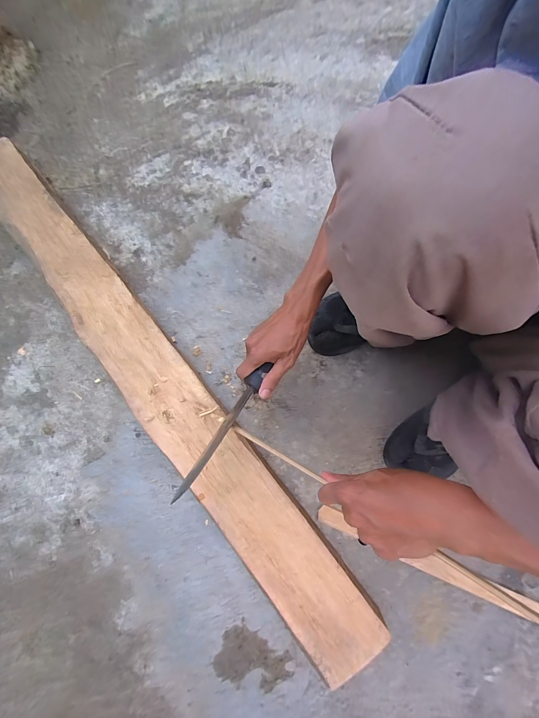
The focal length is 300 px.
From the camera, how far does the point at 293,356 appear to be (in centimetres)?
42.7

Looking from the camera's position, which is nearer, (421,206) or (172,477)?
(421,206)

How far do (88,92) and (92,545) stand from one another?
0.965m

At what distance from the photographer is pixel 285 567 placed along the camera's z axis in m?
0.430

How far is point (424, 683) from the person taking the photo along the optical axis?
430mm

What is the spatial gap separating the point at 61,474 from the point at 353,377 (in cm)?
55.6

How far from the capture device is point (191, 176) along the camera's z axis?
2.164 ft

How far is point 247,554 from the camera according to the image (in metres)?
0.434

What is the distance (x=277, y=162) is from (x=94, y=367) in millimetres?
567

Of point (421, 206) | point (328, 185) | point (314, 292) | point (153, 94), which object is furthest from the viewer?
point (153, 94)

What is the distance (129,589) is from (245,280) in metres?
0.585

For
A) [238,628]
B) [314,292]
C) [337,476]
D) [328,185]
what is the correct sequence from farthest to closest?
[328,185], [238,628], [314,292], [337,476]

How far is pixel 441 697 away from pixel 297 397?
51.2 centimetres

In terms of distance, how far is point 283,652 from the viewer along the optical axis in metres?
0.446

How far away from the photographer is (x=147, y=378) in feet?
1.654

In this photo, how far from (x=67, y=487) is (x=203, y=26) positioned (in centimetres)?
107.0

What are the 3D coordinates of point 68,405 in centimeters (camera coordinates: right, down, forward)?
(-37.5, 9.0, 54.6)

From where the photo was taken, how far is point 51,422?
540mm

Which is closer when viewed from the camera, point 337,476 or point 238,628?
point 337,476

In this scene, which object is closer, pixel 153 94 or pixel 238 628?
pixel 238 628

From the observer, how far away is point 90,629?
1.502 ft

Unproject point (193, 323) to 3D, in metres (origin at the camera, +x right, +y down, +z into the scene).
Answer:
(-0.147, -0.065, 0.579)

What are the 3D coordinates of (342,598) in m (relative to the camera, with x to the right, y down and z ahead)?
(0.107, 0.353, 0.412)
